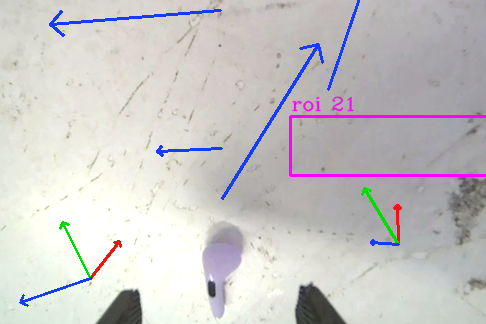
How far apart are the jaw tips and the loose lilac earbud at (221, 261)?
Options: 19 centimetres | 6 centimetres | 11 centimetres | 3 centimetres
3 centimetres

